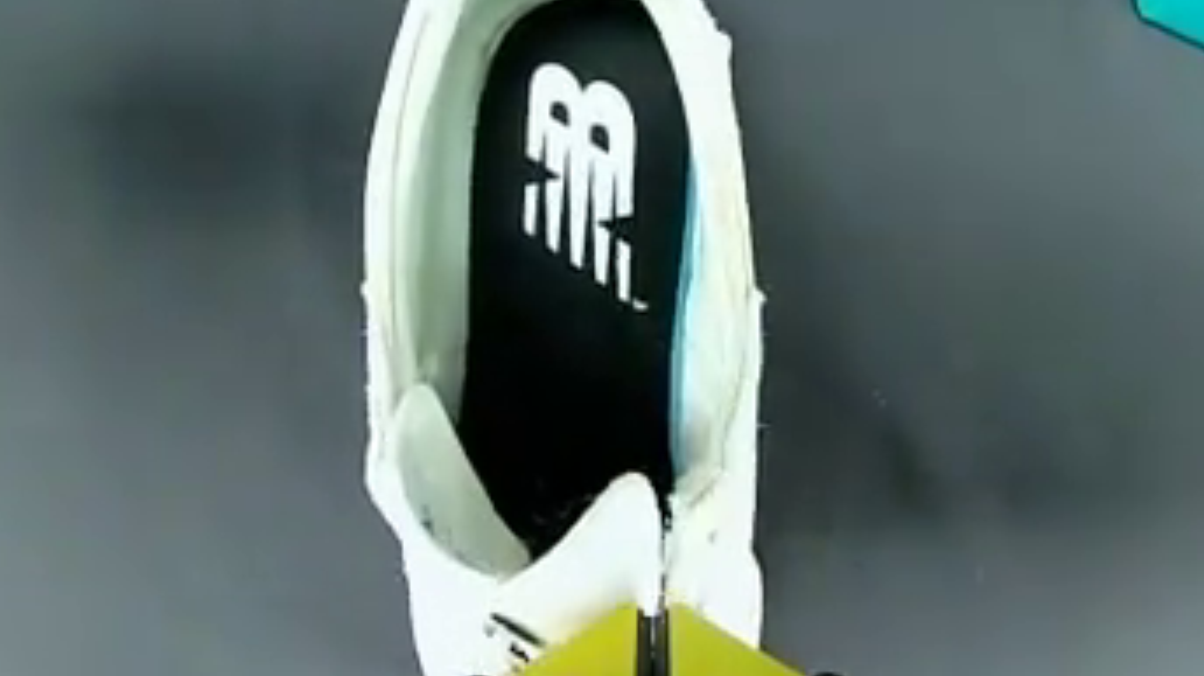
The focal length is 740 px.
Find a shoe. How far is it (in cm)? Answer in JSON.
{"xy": [565, 313], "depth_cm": 19.0}
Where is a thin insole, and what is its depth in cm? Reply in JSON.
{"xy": [582, 124], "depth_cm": 18.1}
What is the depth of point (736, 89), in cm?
22.3
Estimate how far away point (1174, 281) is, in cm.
24.0
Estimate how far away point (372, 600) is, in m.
0.23
